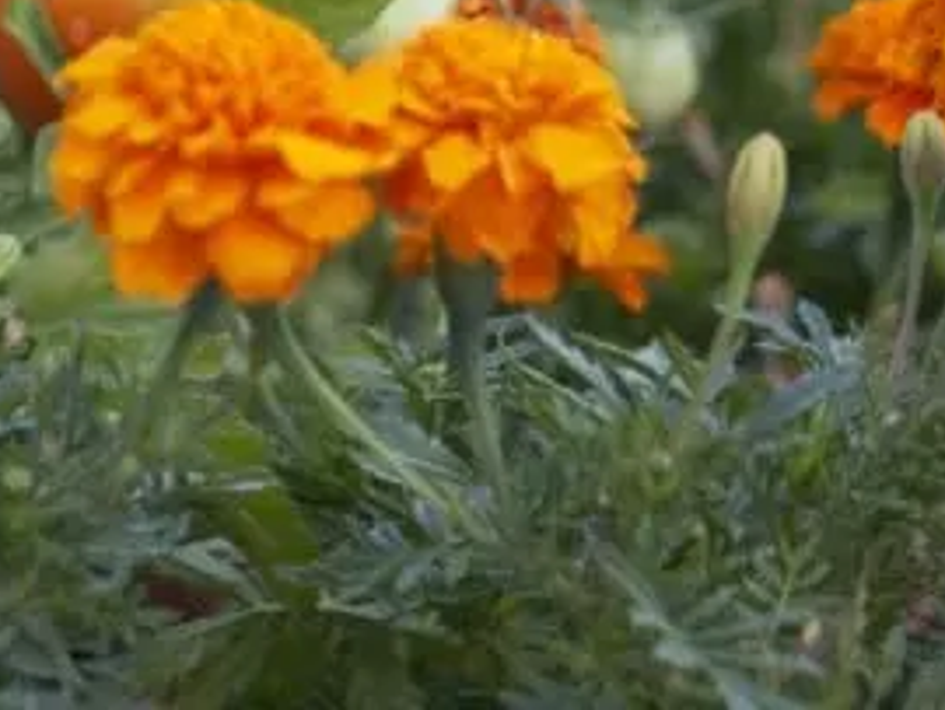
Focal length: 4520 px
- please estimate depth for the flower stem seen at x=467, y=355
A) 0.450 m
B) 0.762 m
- B) 0.762 m
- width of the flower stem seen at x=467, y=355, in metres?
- 0.005 m
